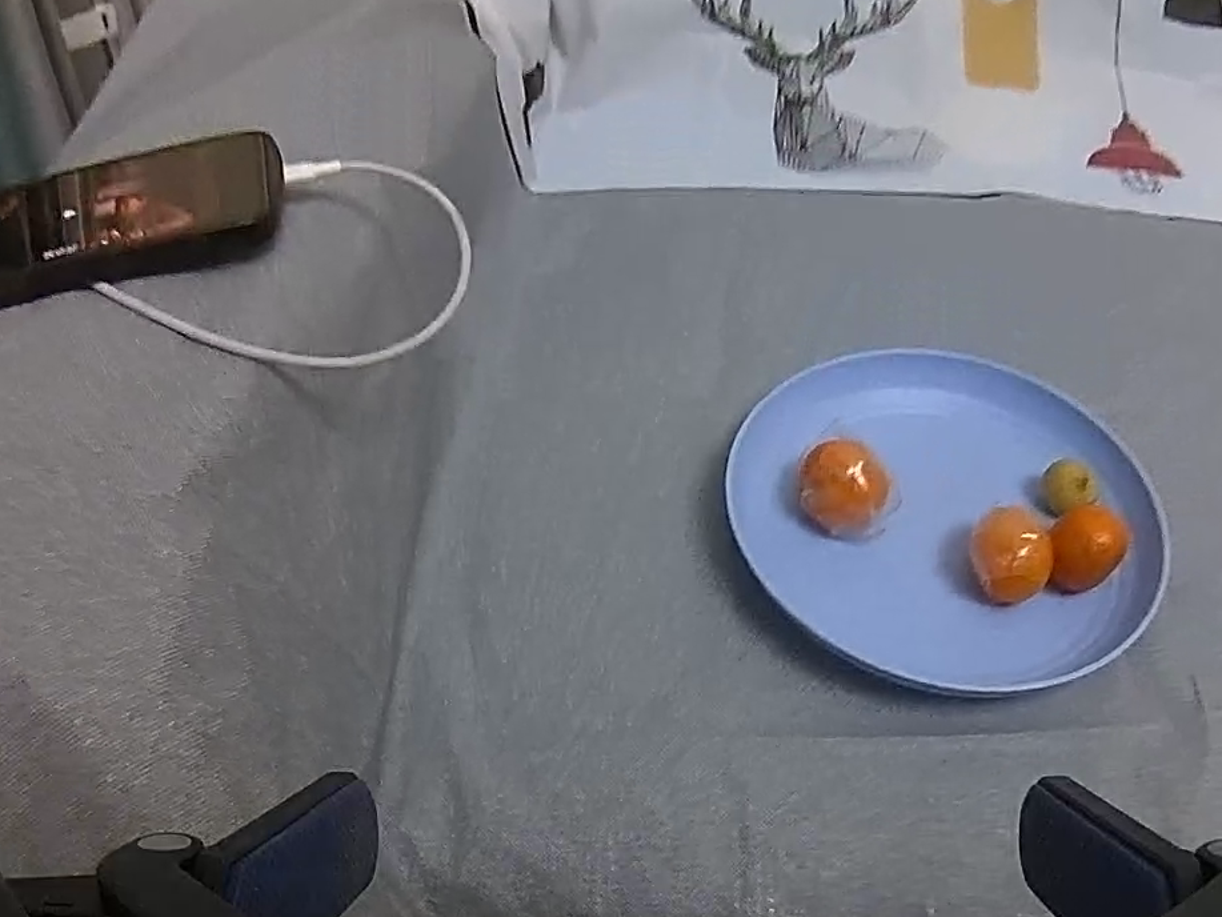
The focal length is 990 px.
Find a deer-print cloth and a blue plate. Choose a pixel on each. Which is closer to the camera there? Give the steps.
Deer-print cloth: pixel (1000, 55), depth ≈ 65.6 cm
Blue plate: pixel (869, 640), depth ≈ 39.1 cm
Depths: 39.1 < 65.6
Closer: blue plate
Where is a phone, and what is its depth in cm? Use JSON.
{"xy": [80, 227], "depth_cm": 29.0}
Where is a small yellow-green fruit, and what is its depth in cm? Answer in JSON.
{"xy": [1070, 485], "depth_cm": 42.8}
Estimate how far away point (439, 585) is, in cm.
40.7
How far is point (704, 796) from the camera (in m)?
0.352
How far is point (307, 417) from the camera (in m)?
0.315
